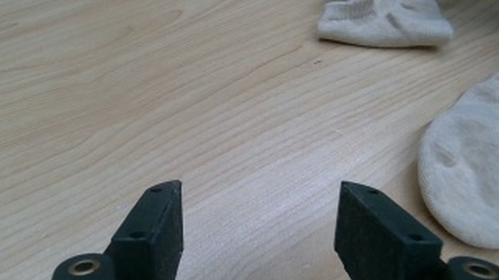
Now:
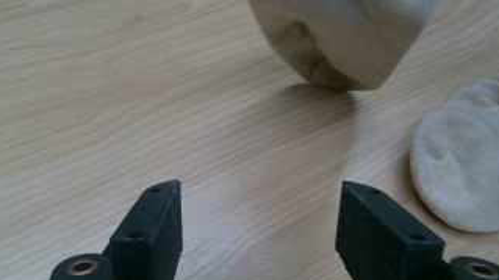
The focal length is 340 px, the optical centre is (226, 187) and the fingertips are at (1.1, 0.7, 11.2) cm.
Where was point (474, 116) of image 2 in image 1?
[489, 116]
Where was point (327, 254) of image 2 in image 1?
[330, 278]
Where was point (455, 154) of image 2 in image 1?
[469, 160]
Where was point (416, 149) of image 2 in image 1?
[425, 158]
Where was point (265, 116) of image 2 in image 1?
[262, 128]
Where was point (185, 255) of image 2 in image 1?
out of view
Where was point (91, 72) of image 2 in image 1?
[82, 91]
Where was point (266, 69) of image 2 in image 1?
[263, 76]
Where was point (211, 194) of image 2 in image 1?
[207, 218]
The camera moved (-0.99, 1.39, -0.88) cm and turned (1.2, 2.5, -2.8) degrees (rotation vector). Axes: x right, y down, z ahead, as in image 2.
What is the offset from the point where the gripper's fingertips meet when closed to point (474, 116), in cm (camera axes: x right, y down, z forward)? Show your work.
Same point in image 1: (489, 116)
Lens distortion: small
Without the rotation = (489, 116) rotated by (-1.2, -2.5, 2.8) degrees = (468, 138)
Disparity in y = 138 - 116 = 22 px
Pixels from centre = 138 - 187 = -49 px
Depth = (focal length · move down - pixels from centre · move ahead) / disparity = (340 · 1.39 - (-49) · (-0.88)) / 22 = (472.6 - 43.12) / 22 = 429.48 / 22 = 19.5 cm
Right of the camera ≈ 14.4 cm
Down from the camera ≈ -4.1 cm
From the fingertips = (right, down, depth) - fingertips = (14.4, -4.1, 19.5) - (1.1, 0.7, 11.2) = (13.3, -4.8, 8.3) cm
Between the fingers? no
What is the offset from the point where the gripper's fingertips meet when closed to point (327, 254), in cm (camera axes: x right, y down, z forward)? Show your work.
Same point in image 1: (330, 278)
Lens distortion: small
Without the rotation = (330, 278) rotated by (-1.2, -2.5, 2.8) degrees = (310, 289)
Disparity in y = 289 - 254 = 35 px
Pixels from centre = 289 - 187 = 102 px
Depth = (focal length · move down - pixels from centre · move ahead) / disparity = (340 · 1.39 - 102 · (-0.88)) / 35 = (472.6 - (-89.76)) / 35 = 562.36 / 35 = 16.1 cm
Right of the camera = (x - centre x) · depth / focal length = (327 - 226) · 16.1 / 340 = 4.8 cm
Down from the camera = (y - centre y) · depth / focal length = (254 - 187) · 16.1 / 340 = 3.2 cm
From the fingertips = (right, down, depth) - fingertips = (4.8, 3.2, 16.1) - (1.1, 0.7, 11.2) = (3.7, 2.5, 4.9) cm
Between the fingers? no
